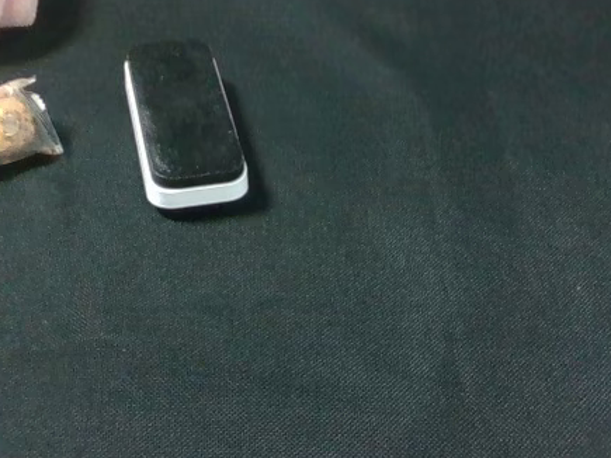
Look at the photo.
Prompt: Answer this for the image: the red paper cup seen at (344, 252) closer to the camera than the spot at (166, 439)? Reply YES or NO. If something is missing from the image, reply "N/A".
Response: N/A

Prompt: Do you have the eraser in sight? Reply YES or NO.
Response: YES

